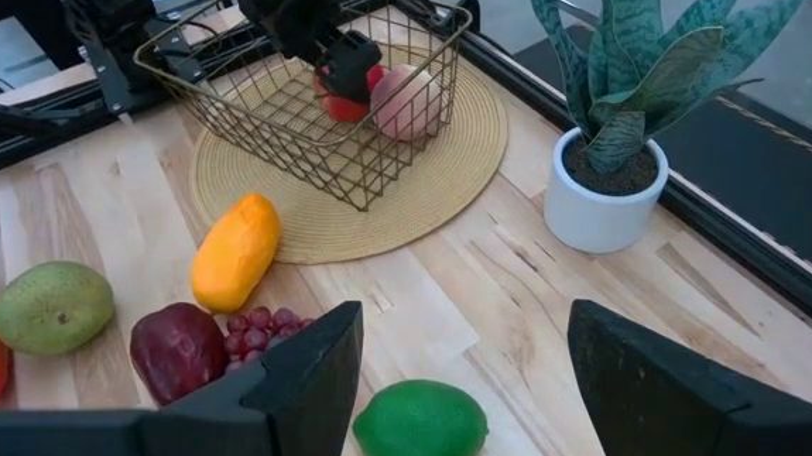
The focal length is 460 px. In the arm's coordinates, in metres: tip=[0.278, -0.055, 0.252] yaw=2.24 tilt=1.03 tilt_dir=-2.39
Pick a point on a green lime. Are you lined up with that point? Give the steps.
Green lime: at (420, 428)
Where the gripper would land if lowered vertically: below the image
Error right in the image ≈ -0.038 m
Error up in the image ≈ 0.034 m
Image right, in the arm's axes = (cos(yaw), sin(yaw)) = (cos(2.24), sin(2.24)) = (-0.620, 0.784)
Image up, in the arm's axes = (-sin(yaw), cos(yaw)) = (-0.784, -0.620)
Move = error right * image right + error up * image up = -0.038 * (-0.620, 0.784) + 0.034 * (-0.784, -0.620) = (-0.003, -0.051) m
New position = tip + move = (0.278, -0.055) + (-0.003, -0.051) = (0.275, -0.106) m
Length of the move = sqrt((-0.003)^2 + (-0.051)^2) = 0.051 m
Lined up (within 0.02 m)? 0.051 >= 0.02, so no
